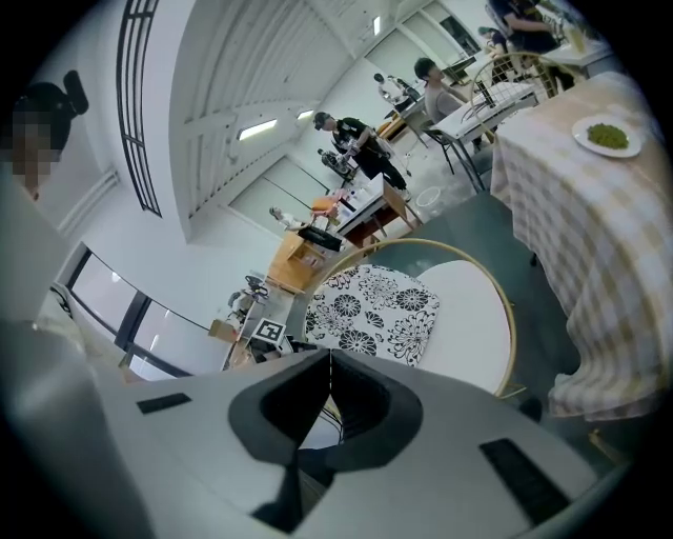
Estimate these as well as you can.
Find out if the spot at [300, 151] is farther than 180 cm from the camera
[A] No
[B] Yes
B
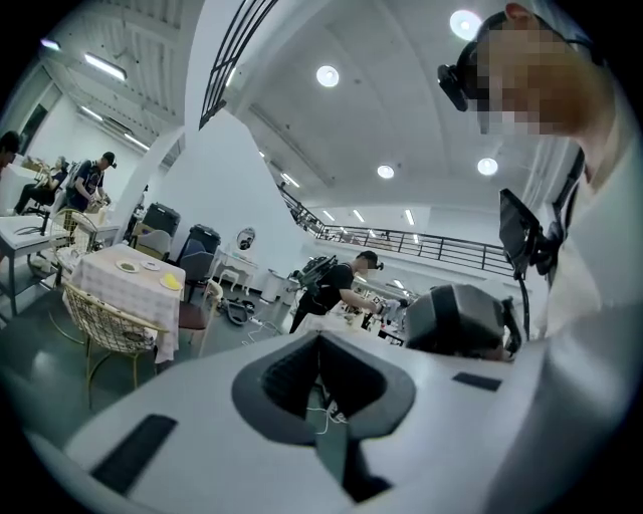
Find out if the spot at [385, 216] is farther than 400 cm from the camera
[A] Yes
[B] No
A
